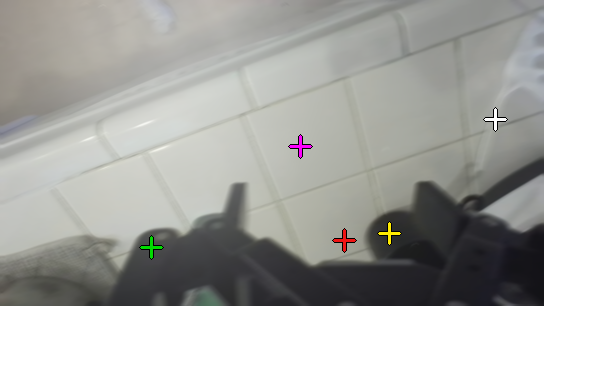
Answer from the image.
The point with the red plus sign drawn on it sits 0.395 m from the camera.
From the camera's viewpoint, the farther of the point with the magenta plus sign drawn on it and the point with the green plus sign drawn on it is the point with the magenta plus sign drawn on it.
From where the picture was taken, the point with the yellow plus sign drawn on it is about 0.354 m away.
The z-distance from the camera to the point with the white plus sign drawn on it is 0.351 m.
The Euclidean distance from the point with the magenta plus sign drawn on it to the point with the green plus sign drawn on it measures 0.261 m.
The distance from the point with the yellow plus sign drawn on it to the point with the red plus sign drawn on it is 0.062 m.
